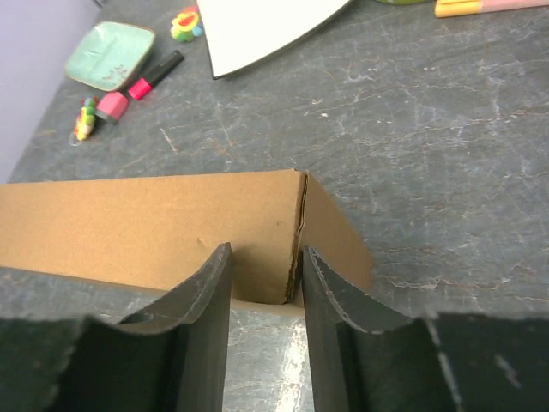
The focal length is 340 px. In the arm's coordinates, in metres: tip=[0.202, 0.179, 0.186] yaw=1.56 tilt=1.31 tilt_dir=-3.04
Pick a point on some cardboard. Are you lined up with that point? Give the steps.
Cardboard: pixel (143, 232)
Spot straight below the gripper: (268, 253)
Offset right in the picture ~ -0.072 m
Offset up in the picture ~ 0.020 m
Picture right, in the arm's axes = (cos(yaw), sin(yaw)) = (cos(1.56), sin(1.56)) = (0.011, 1.000)
Picture up, in the arm's axes = (-sin(yaw), cos(yaw)) = (-1.000, 0.011)
Move = offset right * picture right + offset up * picture up = -0.072 * (0.011, 1.000) + 0.020 * (-1.000, 0.011) = (-0.021, -0.072) m
Target = tip + move = (0.202, 0.179) + (-0.021, -0.072) = (0.181, 0.107) m
Distance to move = sqrt((-0.021)**2 + (-0.072)**2) = 0.075 m
Lined up (within 0.02 m)? 0.075 >= 0.02, so no
